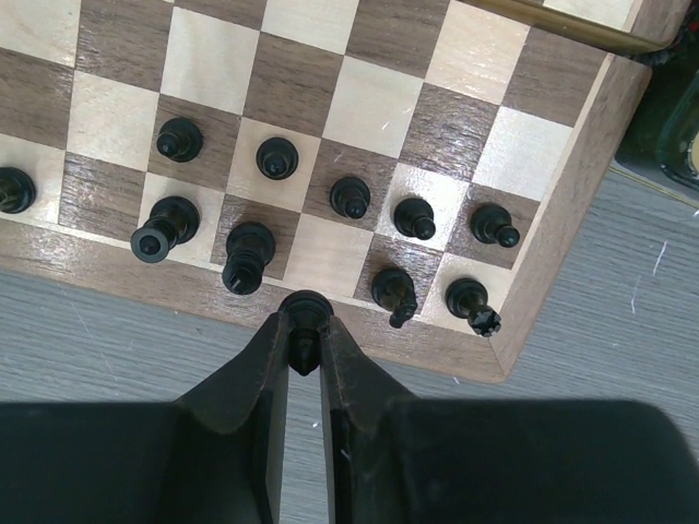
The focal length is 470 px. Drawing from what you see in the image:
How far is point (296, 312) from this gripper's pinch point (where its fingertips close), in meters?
0.006

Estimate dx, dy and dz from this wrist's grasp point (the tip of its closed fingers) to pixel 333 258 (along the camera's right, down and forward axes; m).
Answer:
(0.008, -0.021, 0.046)

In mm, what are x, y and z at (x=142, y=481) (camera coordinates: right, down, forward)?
(-14, 15, 31)

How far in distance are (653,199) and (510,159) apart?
0.088m

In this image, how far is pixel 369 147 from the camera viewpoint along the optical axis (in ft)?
0.594

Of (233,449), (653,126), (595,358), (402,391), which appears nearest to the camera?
(233,449)

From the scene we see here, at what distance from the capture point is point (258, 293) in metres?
0.196

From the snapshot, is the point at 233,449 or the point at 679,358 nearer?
the point at 233,449

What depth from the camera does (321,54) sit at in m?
0.168

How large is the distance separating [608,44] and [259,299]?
0.540 feet

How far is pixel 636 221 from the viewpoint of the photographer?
0.230m

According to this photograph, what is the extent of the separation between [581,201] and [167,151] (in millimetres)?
160

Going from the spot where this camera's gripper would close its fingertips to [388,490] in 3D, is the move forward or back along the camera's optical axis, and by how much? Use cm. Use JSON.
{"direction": "back", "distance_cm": 10.3}

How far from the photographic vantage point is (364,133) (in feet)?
0.588

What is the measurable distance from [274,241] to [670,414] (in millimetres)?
239

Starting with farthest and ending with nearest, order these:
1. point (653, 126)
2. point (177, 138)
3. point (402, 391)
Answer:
point (653, 126), point (177, 138), point (402, 391)

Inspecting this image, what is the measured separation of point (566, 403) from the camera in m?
0.035

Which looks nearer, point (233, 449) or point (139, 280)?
point (233, 449)

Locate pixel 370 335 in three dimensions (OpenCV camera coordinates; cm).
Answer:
(0.9, 3.2, 20.8)

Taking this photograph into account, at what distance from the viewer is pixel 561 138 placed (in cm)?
18.8

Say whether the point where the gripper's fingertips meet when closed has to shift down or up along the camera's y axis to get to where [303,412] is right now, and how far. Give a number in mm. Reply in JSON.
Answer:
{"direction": "down", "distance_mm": 59}

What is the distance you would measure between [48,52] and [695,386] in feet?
1.117

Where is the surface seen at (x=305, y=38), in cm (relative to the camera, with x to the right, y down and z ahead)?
(-1.6, -7.9, 16.6)

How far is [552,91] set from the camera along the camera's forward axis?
0.181 m

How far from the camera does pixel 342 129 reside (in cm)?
17.8

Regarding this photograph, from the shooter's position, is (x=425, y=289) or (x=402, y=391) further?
(x=425, y=289)

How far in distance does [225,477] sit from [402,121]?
0.503 feet
